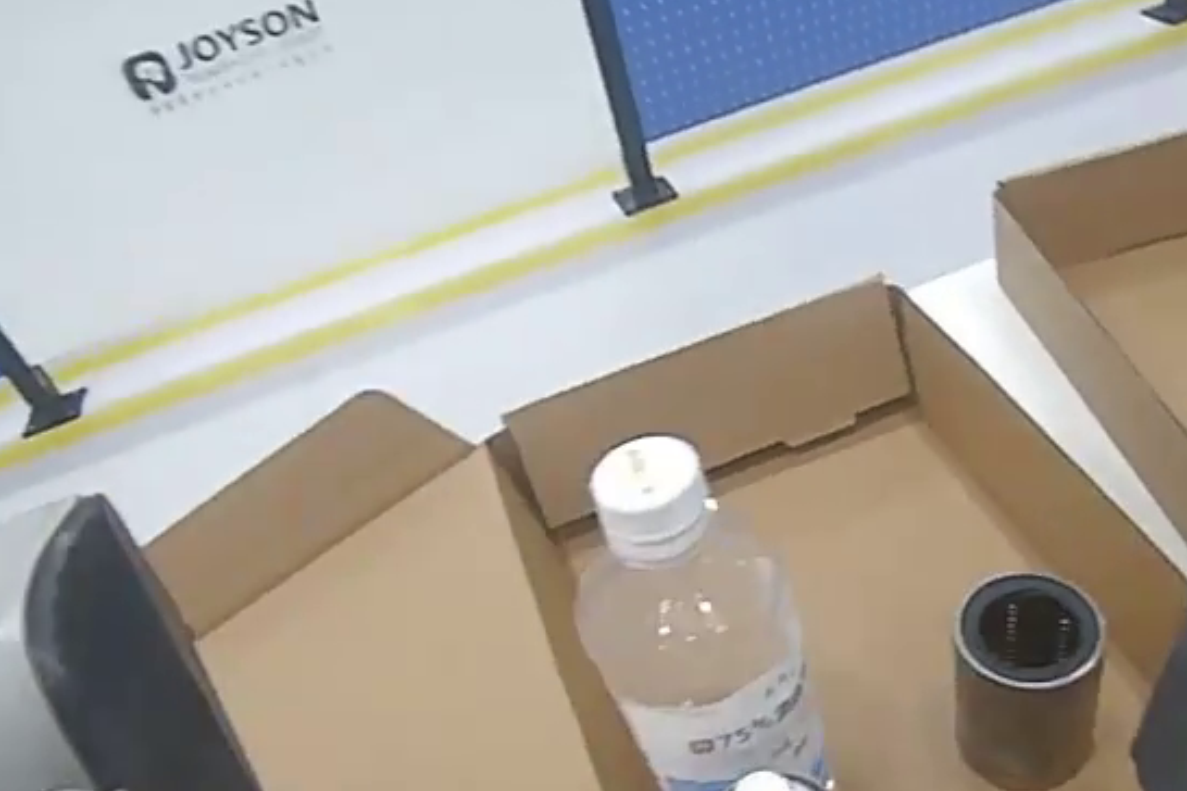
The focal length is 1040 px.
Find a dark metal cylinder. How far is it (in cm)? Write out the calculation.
Location: (1027, 637)
Endpoints: (1029, 574), (1029, 789)
Size in the image = 789 - 574 = 215 px
Physical size ≈ 8.0 cm
Depth = focal length × physical size / size in the image = 1040 × 8.0 / 215 = 38.7 cm
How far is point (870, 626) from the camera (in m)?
0.456
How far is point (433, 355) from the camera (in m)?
2.137
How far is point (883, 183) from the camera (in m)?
2.248
